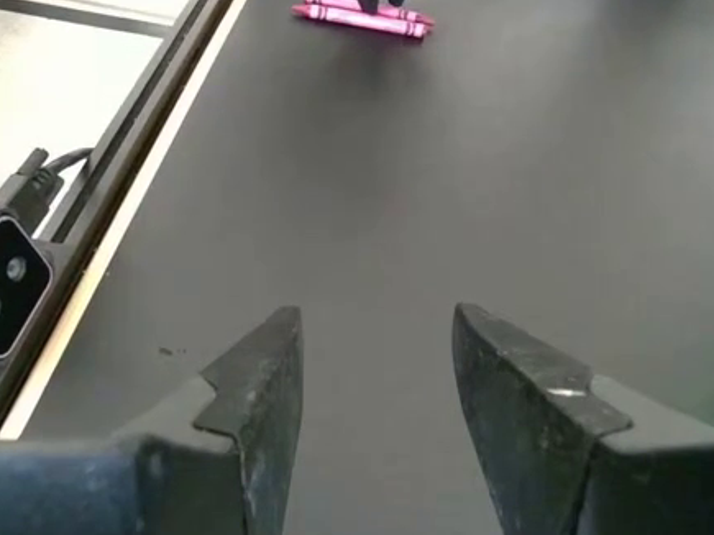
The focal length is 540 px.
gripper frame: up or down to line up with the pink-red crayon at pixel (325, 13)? Move up.
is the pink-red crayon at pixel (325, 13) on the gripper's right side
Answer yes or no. No
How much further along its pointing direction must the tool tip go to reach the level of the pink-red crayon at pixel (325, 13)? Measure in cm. 29.6 cm or so.
